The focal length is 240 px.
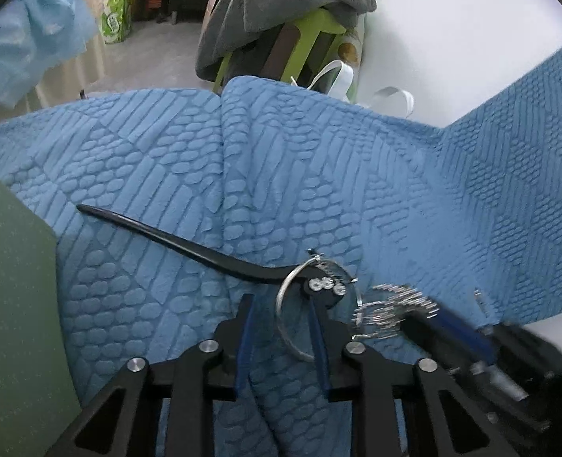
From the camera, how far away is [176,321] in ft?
0.371

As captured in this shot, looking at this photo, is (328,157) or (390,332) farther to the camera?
(328,157)

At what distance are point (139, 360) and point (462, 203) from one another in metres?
0.397

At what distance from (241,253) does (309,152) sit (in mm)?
108

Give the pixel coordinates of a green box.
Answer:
(4,295)

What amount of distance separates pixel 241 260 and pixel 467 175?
355 mm

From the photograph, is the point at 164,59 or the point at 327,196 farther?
the point at 164,59

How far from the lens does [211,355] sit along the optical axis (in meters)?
0.070

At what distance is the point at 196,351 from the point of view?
7.2cm

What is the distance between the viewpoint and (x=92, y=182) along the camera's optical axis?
12.3cm

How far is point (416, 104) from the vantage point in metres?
0.476

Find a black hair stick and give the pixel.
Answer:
(190,248)

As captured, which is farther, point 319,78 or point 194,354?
point 319,78

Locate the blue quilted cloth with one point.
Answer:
(363, 169)

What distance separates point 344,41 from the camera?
560mm

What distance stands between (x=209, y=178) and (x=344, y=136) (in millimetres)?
144

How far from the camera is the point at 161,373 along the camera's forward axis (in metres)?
0.064

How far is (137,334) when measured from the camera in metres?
0.103

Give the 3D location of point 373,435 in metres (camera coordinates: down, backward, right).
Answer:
(0.050, -0.040, 0.023)

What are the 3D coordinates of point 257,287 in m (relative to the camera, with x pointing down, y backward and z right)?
(0.032, -0.129, -0.013)
